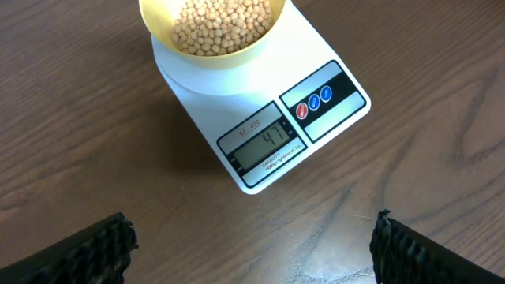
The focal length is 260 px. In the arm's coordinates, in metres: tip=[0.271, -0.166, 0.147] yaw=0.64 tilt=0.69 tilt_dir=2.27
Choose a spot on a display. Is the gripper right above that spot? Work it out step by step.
Display: pixel (272, 138)
Where the gripper would land: (261, 214)
Offset right in the picture ≈ 0.011 m
Offset up in the picture ≈ 0.070 m
Picture right, in the arm's axes = (cos(yaw), sin(yaw)) = (cos(0.64), sin(0.64)) = (0.802, 0.597)
Picture up, in the arm's axes = (-sin(yaw), cos(yaw)) = (-0.597, 0.802)
Move = offset right · picture right + offset up · picture up = 0.011 · (0.802, 0.597) + 0.070 · (-0.597, 0.802) = (-0.033, 0.063) m
Target = tip + move = (0.271, -0.166) + (-0.033, 0.063) = (0.238, -0.103) m
Distance to move = √((-0.033)² + 0.063²) = 0.071 m
Lined up (within 0.02 m)? 0.071 ≥ 0.02, so no
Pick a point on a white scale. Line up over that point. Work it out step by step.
White scale: pixel (271, 106)
Where the gripper would land: (261, 214)
Offset right in the picture ≈ 0.010 m
Offset up in the picture ≈ 0.100 m
Picture right, in the arm's axes = (cos(yaw), sin(yaw)) = (cos(0.64), sin(0.64)) = (0.802, 0.597)
Picture up, in the arm's axes = (-sin(yaw), cos(yaw)) = (-0.597, 0.802)
Move = offset right · picture right + offset up · picture up = 0.010 · (0.802, 0.597) + 0.100 · (-0.597, 0.802) = (-0.052, 0.086) m
Target = tip + move = (0.271, -0.166) + (-0.052, 0.086) = (0.219, -0.080) m
Distance to move = √((-0.052)² + 0.086²) = 0.100 m
Lined up to begin with (within 0.02 m)? 0.100 ≥ 0.02, so no
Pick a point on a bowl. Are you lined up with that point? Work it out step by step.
Bowl: pixel (160, 11)
Where the gripper would land: (261, 214)
Offset right in the picture ≈ -0.082 m
Offset up in the picture ≈ 0.166 m
Picture right, in the arm's axes = (cos(yaw), sin(yaw)) = (cos(0.64), sin(0.64)) = (0.802, 0.597)
Picture up, in the arm's axes = (-sin(yaw), cos(yaw)) = (-0.597, 0.802)
Move = offset right · picture right + offset up · picture up = -0.082 · (0.802, 0.597) + 0.166 · (-0.597, 0.802) = (-0.165, 0.084) m
Target = tip + move = (0.271, -0.166) + (-0.165, 0.084) = (0.106, -0.082) m
Distance to move = √((-0.165)² + 0.084²) = 0.185 m
Lined up (within 0.02 m)? 0.185 ≥ 0.02, so no
